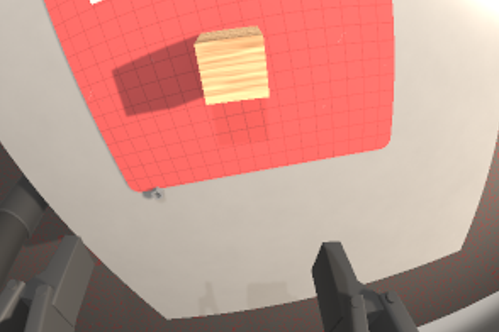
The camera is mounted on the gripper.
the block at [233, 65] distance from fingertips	178 millimeters
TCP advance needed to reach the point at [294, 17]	232 millimeters
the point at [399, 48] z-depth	266 millimeters
